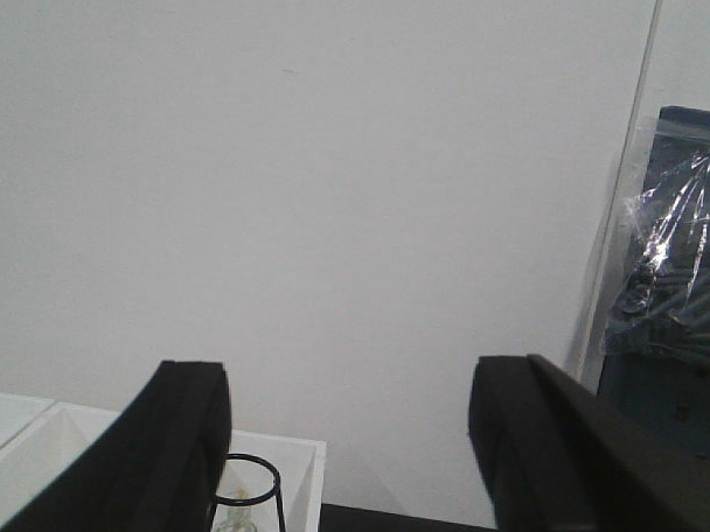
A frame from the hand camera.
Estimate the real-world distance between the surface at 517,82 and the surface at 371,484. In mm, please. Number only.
530
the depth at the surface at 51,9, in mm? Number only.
657
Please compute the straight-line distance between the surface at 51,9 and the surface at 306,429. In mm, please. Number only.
586
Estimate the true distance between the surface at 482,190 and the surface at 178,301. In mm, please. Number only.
396
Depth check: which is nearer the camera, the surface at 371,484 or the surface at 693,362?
surface at 693,362
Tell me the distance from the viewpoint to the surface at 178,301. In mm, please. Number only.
718
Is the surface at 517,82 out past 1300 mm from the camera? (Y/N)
N
